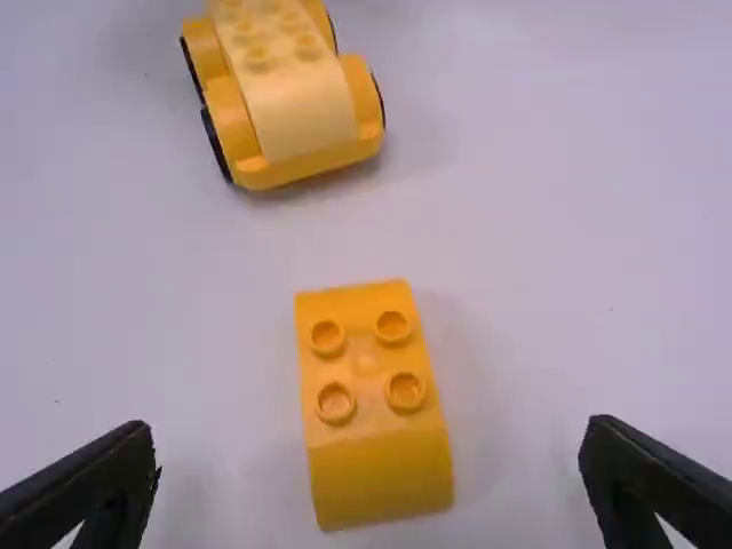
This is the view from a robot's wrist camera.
State the up/down offset of the small yellow block seen at (367, 400) from the gripper's pointing line in the tool frame. (Unit: m)

up by 0.003 meters

The small yellow block seen at (367, 400): how far in front of the fingers, along the direction the hand points in m?

around 0.010 meters

